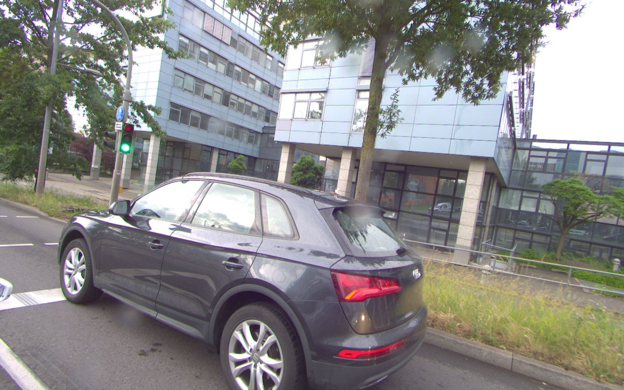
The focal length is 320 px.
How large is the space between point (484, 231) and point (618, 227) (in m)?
11.1

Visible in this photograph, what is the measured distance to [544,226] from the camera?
26.5m

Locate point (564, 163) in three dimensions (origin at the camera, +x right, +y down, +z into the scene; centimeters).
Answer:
(2029, -315, 2592)

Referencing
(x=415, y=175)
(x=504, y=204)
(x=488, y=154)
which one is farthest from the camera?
(x=504, y=204)

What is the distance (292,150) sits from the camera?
2307 cm

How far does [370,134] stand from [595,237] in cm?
2798

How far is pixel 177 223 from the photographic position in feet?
10.1

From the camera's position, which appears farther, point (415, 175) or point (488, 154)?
point (415, 175)

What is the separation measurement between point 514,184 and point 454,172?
8.60 meters

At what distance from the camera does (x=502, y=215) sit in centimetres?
2817

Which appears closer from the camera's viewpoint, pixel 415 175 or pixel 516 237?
pixel 415 175

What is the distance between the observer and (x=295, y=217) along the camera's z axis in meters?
2.44

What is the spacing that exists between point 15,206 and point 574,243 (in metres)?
34.3

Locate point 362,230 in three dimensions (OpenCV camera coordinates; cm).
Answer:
(51, 27, 338)

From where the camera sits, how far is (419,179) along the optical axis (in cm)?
2342

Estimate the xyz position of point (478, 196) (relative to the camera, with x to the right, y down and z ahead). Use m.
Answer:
(8.28, -0.36, 16.08)

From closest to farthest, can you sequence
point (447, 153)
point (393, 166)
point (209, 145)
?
point (447, 153) → point (393, 166) → point (209, 145)

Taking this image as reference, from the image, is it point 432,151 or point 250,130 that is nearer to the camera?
point 432,151

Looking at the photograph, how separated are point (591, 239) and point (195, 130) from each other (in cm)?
3787

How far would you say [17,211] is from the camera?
10.3 metres

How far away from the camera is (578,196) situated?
58.2 ft

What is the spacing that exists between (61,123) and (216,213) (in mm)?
16020

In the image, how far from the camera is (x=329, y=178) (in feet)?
90.7
